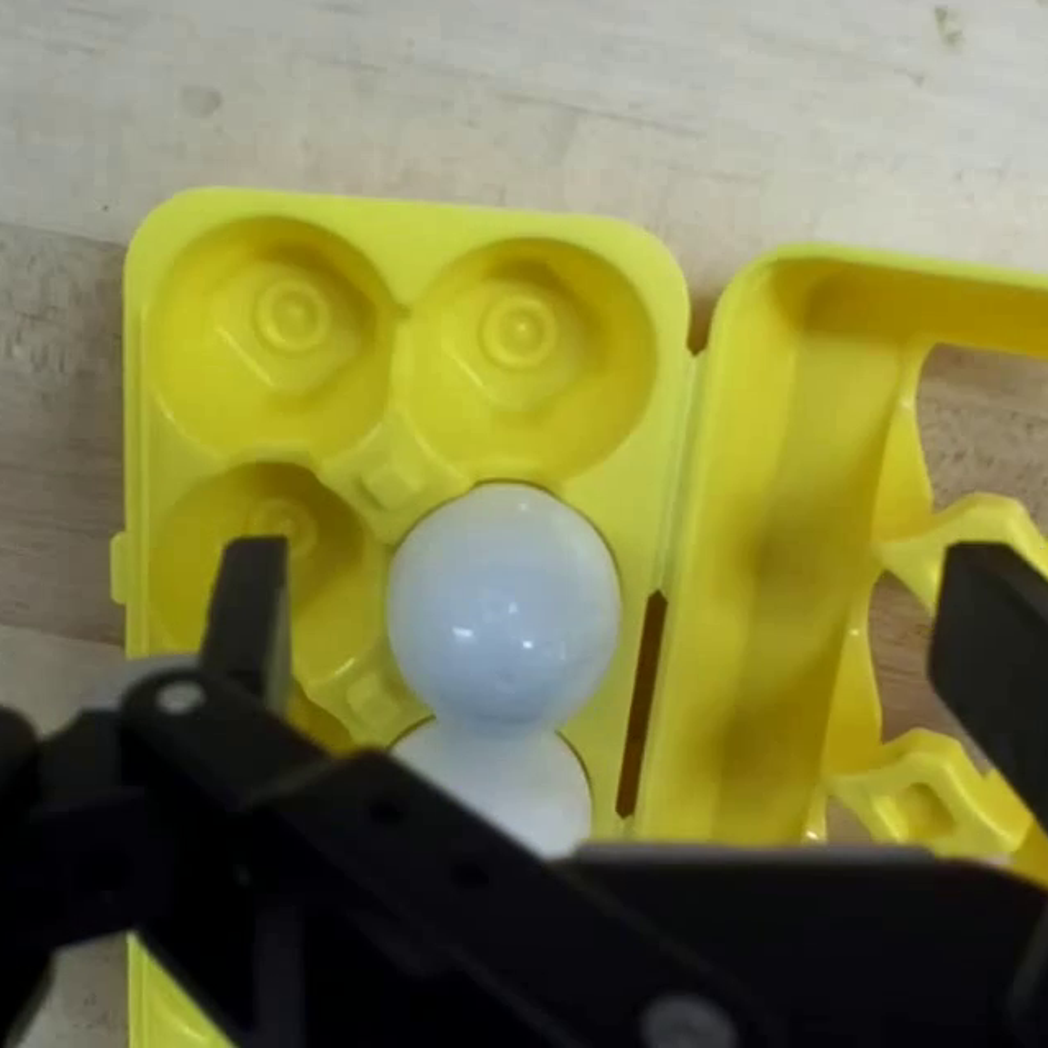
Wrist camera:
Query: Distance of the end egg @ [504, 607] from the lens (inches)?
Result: 8 inches.
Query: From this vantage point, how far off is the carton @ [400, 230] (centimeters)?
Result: 21 centimeters.
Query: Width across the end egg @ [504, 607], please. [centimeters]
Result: 4 centimeters.
